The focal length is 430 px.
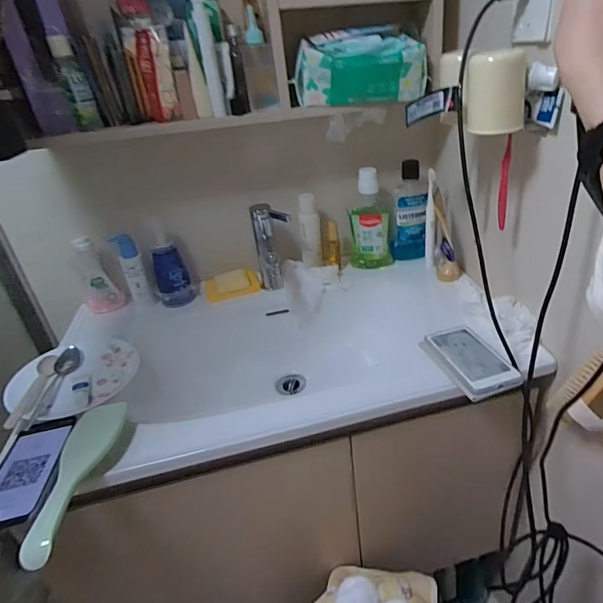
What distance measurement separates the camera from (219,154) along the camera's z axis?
926 millimetres

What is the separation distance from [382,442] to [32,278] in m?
0.790

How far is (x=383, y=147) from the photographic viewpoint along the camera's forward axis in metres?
0.828

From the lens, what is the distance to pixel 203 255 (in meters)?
0.961

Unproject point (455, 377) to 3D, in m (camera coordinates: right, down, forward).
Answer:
(0.229, 0.109, 0.620)

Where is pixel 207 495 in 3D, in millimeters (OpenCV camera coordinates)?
(-222, 462, 1111)

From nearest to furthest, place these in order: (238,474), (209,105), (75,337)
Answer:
(209,105) → (75,337) → (238,474)

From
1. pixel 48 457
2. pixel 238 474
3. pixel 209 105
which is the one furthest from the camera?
pixel 238 474

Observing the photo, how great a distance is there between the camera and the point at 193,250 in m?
0.949

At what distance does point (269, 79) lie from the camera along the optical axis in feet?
2.285

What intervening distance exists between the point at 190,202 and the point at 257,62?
0.340 m

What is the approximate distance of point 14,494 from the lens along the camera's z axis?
0.571 meters

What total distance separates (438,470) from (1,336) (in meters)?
0.930

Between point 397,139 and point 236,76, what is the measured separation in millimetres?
333

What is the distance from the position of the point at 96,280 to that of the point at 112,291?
4.0 cm

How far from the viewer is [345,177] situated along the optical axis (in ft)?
2.815

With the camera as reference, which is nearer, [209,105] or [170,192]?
[209,105]

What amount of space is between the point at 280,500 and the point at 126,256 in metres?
0.724

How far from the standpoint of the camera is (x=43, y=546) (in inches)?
18.88

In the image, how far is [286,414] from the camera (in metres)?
0.770

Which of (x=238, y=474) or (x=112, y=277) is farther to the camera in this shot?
(x=238, y=474)

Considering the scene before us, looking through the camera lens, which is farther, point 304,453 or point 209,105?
point 304,453

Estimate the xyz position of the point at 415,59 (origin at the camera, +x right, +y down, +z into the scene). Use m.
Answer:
(0.189, -0.404, 0.658)
